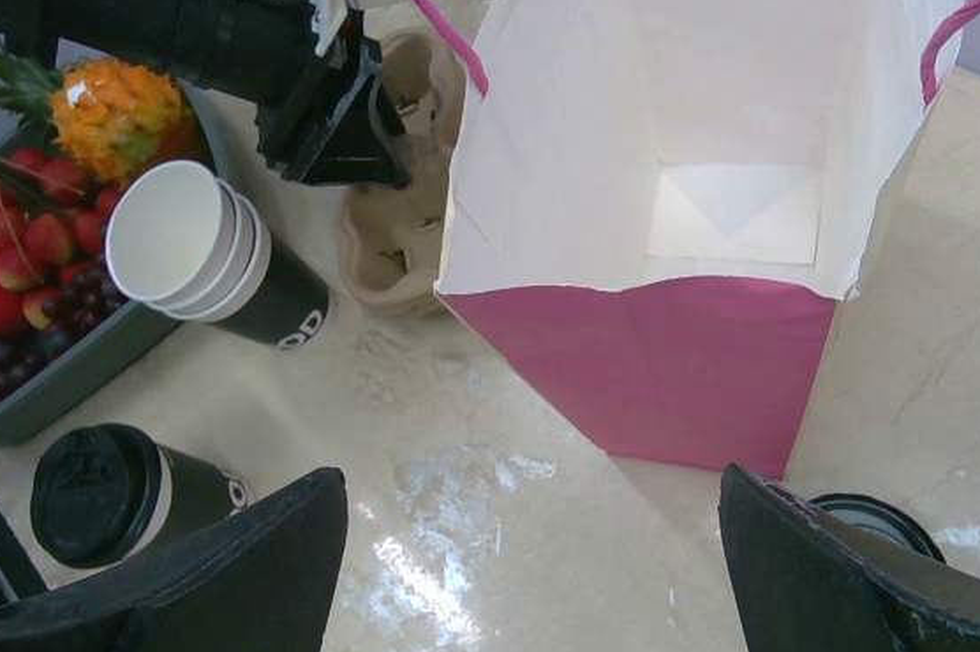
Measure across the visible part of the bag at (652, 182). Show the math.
Physical span ≈ 12.2 cm
Edges: (458, 144), (885, 228)
Apparent span = √((885 - 458)² + (228 - 144)²) = 435 px
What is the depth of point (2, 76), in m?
0.561
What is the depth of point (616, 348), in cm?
22.3
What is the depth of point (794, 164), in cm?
45.5
